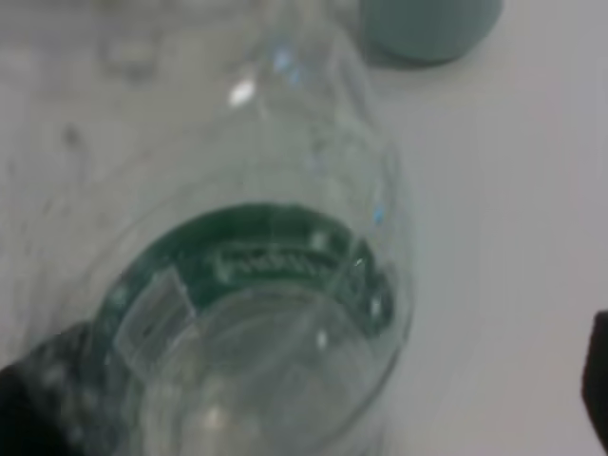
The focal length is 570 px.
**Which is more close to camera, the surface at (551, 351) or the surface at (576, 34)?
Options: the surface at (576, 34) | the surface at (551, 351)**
the surface at (551, 351)

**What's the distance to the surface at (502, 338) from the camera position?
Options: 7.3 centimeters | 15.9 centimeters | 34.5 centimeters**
15.9 centimeters

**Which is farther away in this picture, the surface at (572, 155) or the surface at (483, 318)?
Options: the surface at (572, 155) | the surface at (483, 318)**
the surface at (572, 155)

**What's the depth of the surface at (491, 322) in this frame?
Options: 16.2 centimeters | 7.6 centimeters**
16.2 centimeters

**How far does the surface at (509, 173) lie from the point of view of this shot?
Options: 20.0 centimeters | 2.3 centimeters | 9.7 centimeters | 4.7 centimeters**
20.0 centimeters

